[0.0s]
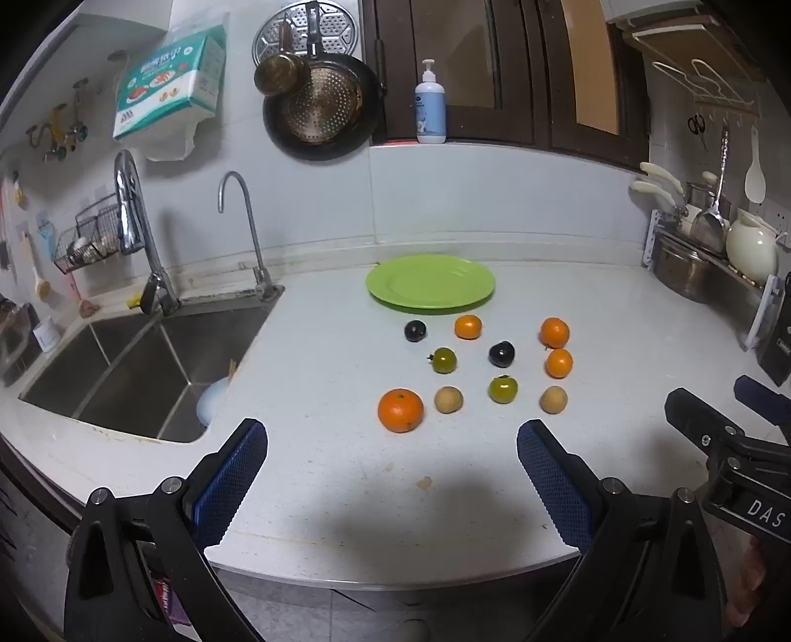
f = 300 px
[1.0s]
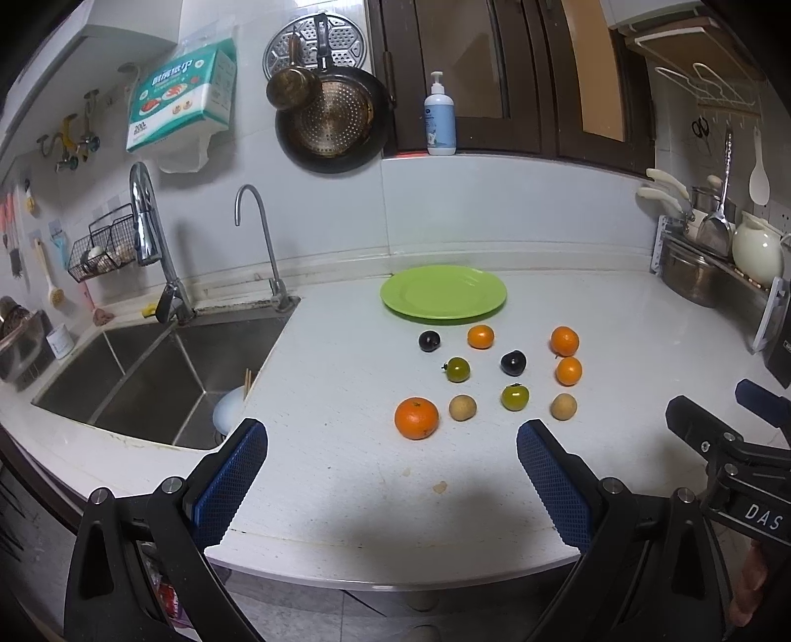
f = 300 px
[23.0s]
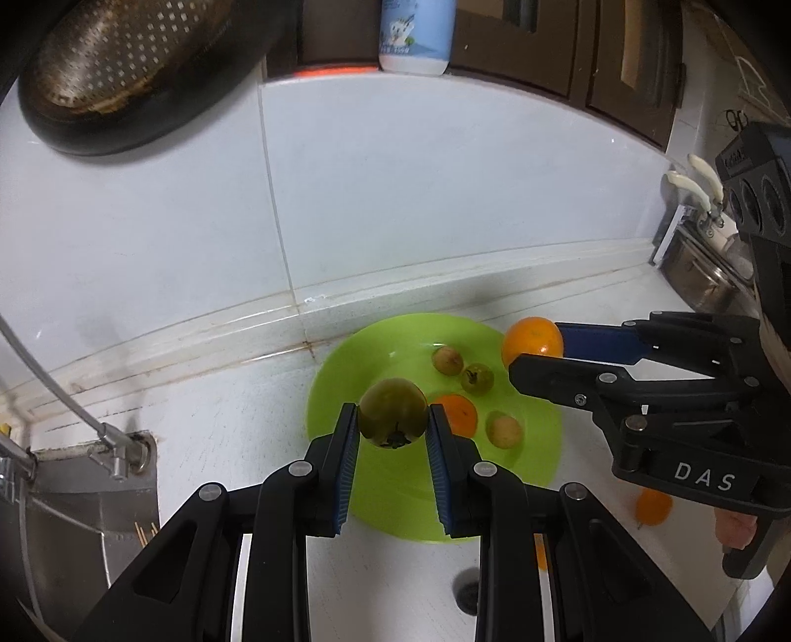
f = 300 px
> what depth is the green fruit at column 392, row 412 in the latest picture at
about 10.9 cm
